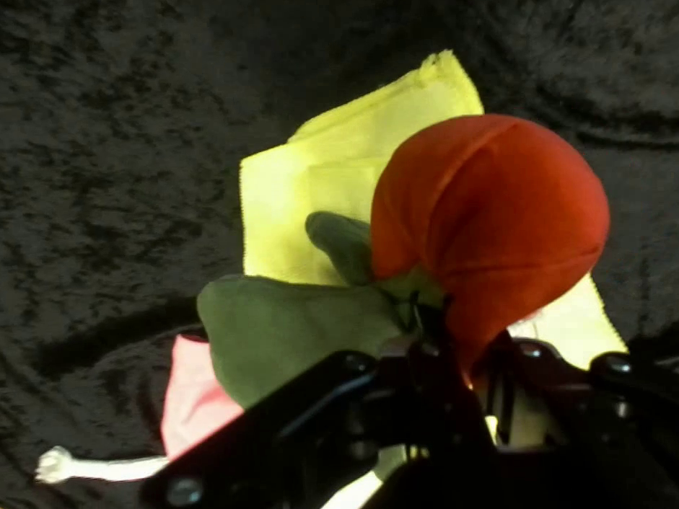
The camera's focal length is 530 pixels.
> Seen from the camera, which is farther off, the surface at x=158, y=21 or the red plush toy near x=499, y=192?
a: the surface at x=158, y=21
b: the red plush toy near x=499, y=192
a
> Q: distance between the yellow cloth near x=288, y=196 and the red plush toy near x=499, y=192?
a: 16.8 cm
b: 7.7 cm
a
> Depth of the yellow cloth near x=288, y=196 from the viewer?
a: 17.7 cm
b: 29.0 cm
b
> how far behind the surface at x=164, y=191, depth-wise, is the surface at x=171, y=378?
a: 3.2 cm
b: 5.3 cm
b
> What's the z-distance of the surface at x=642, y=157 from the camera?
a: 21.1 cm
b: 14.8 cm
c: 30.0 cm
c
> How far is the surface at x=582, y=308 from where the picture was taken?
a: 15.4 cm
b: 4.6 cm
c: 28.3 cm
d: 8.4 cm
c
